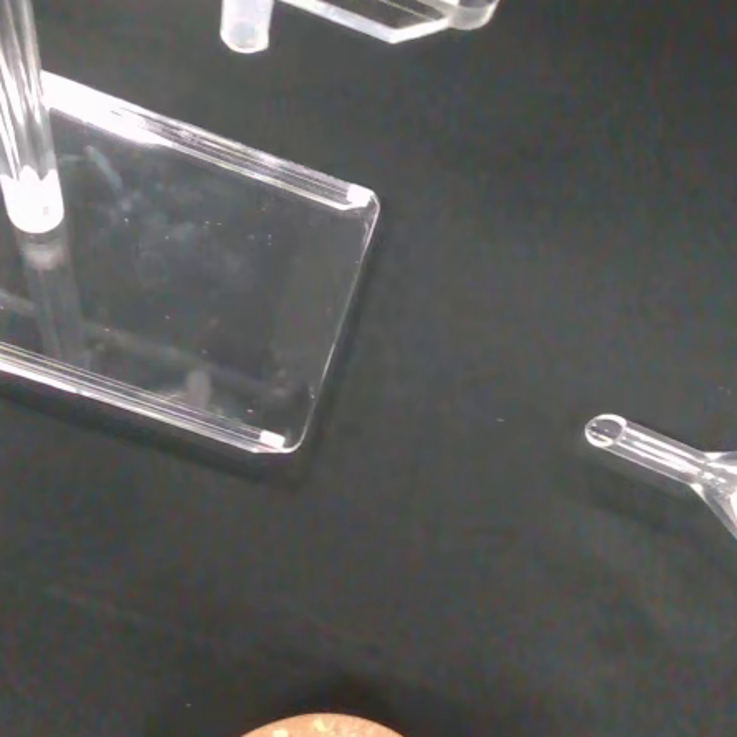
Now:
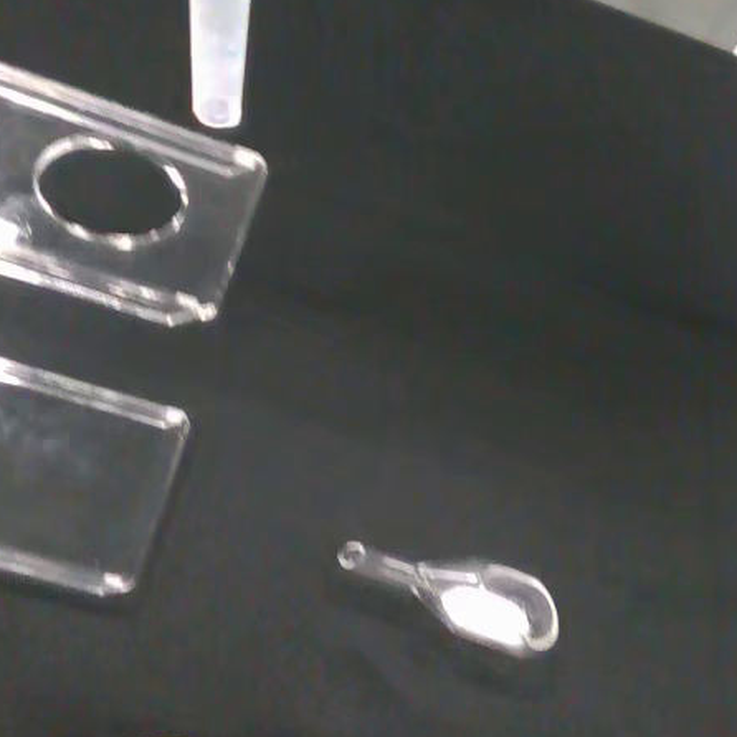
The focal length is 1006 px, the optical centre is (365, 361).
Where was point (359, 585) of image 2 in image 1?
[610, 467]
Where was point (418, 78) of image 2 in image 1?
out of view
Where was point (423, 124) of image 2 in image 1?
out of view
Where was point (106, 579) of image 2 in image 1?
[263, 438]
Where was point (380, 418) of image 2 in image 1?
[655, 221]
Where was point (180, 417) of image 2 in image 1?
[368, 198]
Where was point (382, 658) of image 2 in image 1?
[642, 577]
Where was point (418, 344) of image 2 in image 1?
[717, 109]
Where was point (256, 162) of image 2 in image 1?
out of view
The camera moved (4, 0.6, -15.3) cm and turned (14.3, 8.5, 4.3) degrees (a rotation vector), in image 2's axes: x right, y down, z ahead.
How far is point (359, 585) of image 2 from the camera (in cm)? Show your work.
In image 1: (610, 467)
Lens distortion: small
Without the rotation = (610, 467) rotated by (-14.3, -8.5, -4.3) degrees = (482, 713)
Shift in y = 713 - 585 = 128 px
Pixels from centre = 713 - 361 = 352 px
Depth = (focal length * move down - pixels from centre * move ahead) / shift = (1006 * 0.6 - 352 * (-15.3)) / 128 = (603.6 - (-5385.6)) / 128 = 5989.2 / 128 = 46.8 cm
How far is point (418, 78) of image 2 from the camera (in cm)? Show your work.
In image 1: out of view, so can't triangulate
Depth: about 71.7 cm
